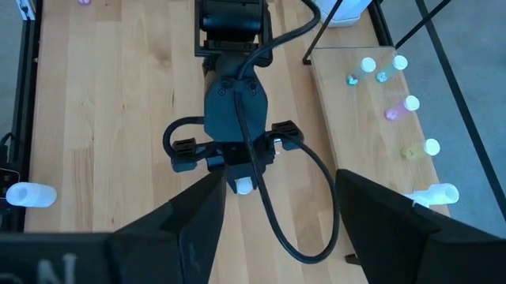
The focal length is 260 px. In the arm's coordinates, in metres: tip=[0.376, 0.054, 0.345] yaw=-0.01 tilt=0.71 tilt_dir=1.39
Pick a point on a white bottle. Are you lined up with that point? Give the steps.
White bottle: pixel (28, 194)
Going straight down, the gripper lands at: (228, 217)
Gap right in the picture ≈ -0.281 m
Gap up in the picture ≈ 0.024 m
Picture right, in the arm's axes = (cos(yaw), sin(yaw)) = (cos(-0.01), sin(-0.01)) = (1.000, -0.010)
Picture up, in the arm's axes = (-sin(yaw), cos(yaw)) = (0.010, 1.000)
Move = gap right · picture right + gap up · picture up = -0.281 · (1.000, -0.010) + 0.024 · (0.010, 1.000) = (-0.281, 0.027) m
New position = tip + move = (0.376, 0.054) + (-0.281, 0.027) = (0.095, 0.081) m
Distance to move = √((-0.281)² + 0.027²) = 0.282 m
Lined up (within 0.02 m)? 0.282 ≥ 0.02, so no
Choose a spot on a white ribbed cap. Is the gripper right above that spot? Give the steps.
White ribbed cap: pixel (368, 64)
Going straight down, the gripper lands at: (228, 217)
Gap right in the picture ≈ 0.232 m
Gap up in the picture ≈ 0.256 m
Picture right, in the arm's axes = (cos(yaw), sin(yaw)) = (cos(-0.01), sin(-0.01)) = (1.000, -0.010)
Picture up, in the arm's axes = (-sin(yaw), cos(yaw)) = (0.010, 1.000)
Move = gap right · picture right + gap up · picture up = 0.232 · (1.000, -0.010) + 0.256 · (0.010, 1.000) = (0.235, 0.254) m
New position = tip + move = (0.376, 0.054) + (0.235, 0.254) = (0.611, 0.308) m
Distance to move = √(0.235² + 0.254²) = 0.346 m
Lined up (within 0.02 m)? 0.346 ≥ 0.02, so no
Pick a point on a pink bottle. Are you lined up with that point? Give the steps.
Pink bottle: pixel (408, 105)
Going straight down, the gripper lands at: (228, 217)
Gap right in the picture ≈ 0.301 m
Gap up in the picture ≈ 0.184 m
Picture right, in the arm's axes = (cos(yaw), sin(yaw)) = (cos(-0.01), sin(-0.01)) = (1.000, -0.010)
Picture up, in the arm's axes = (-sin(yaw), cos(yaw)) = (0.010, 1.000)
Move = gap right · picture right + gap up · picture up = 0.301 · (1.000, -0.010) + 0.184 · (0.010, 1.000) = (0.303, 0.181) m
New position = tip + move = (0.376, 0.054) + (0.303, 0.181) = (0.679, 0.235) m
Distance to move = √(0.303² + 0.181²) = 0.353 m
Lined up (within 0.02 m)? 0.353 ≥ 0.02, so no
